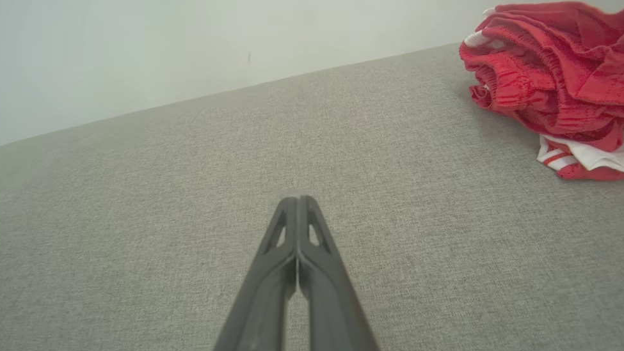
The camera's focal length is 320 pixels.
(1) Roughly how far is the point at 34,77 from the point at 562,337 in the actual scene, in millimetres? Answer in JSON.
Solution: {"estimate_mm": 873}
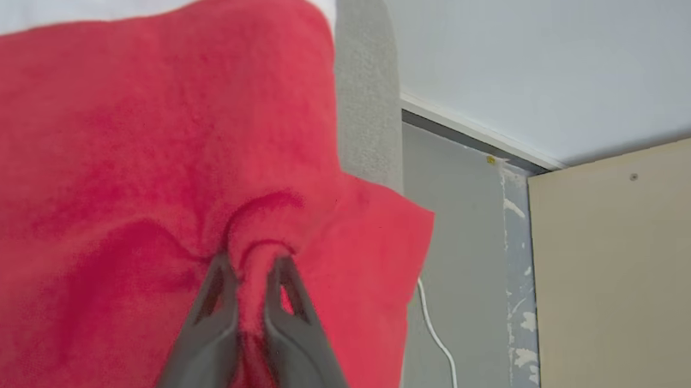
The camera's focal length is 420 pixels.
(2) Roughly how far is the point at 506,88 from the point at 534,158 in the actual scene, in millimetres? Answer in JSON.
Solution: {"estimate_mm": 277}
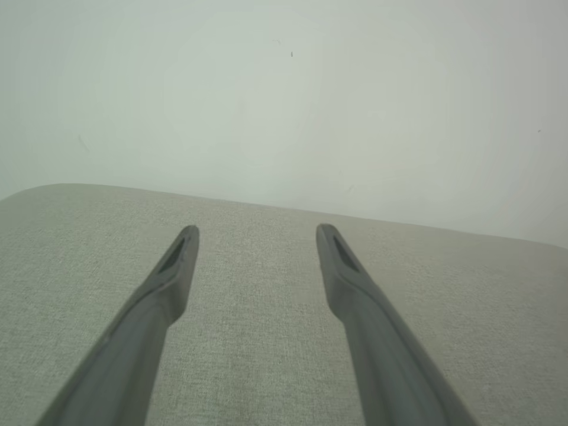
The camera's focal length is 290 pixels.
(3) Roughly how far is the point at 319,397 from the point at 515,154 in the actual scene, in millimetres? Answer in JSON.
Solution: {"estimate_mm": 747}
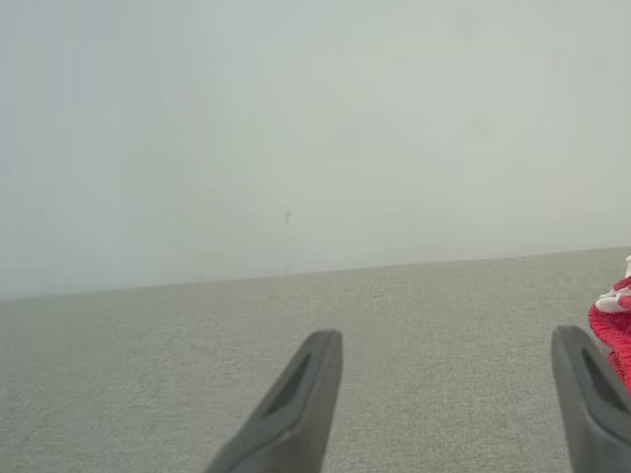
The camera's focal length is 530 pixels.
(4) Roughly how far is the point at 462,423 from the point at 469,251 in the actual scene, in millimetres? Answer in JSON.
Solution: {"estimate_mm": 387}
